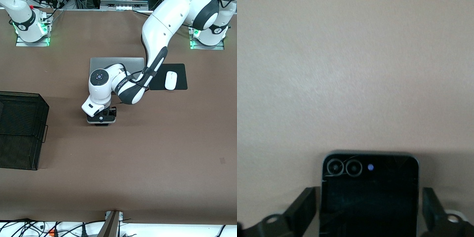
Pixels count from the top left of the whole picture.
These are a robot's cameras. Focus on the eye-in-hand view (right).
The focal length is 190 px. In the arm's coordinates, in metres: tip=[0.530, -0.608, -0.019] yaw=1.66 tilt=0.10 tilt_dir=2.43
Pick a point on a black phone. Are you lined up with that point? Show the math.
Black phone: pixel (369, 195)
Where the gripper would land: (369, 193)
Offset right in the picture ≈ 0.000 m
Offset up in the picture ≈ 0.008 m
Picture right, in the arm's axes = (cos(yaw), sin(yaw)) = (cos(1.66), sin(1.66)) = (-0.089, 0.996)
Picture up, in the arm's axes = (-sin(yaw), cos(yaw)) = (-0.996, -0.089)
Move = offset right × picture right + offset up × picture up = 0.000 × (-0.089, 0.996) + 0.008 × (-0.996, -0.089) = (-0.008, -0.001) m
Goal = tip + move = (0.530, -0.608) + (-0.008, -0.001) = (0.522, -0.609) m
Distance to move = √((-0.008)² + (-0.001)²) = 0.008 m
Lined up (within 0.02 m)? 0.008 < 0.02, so yes
